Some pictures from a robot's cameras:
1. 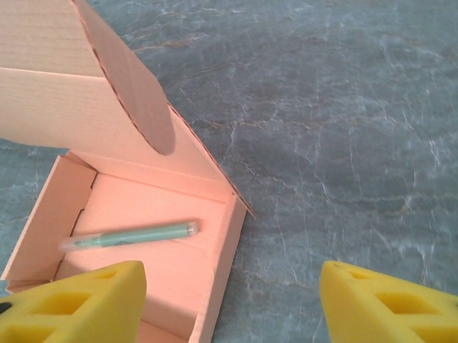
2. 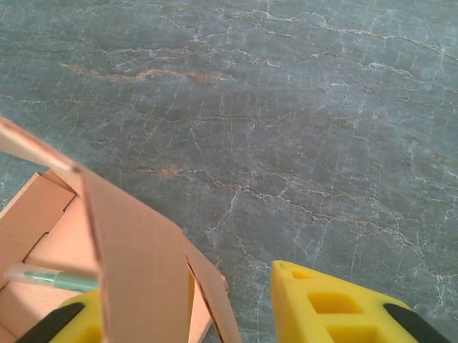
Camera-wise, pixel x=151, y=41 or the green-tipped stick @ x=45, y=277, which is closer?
the green-tipped stick @ x=45, y=277
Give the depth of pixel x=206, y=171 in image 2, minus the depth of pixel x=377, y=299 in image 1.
0.162m
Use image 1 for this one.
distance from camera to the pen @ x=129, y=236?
0.222m
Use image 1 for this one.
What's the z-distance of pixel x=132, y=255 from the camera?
0.223m
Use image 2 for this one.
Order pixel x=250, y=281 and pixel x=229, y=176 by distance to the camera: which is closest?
pixel x=250, y=281
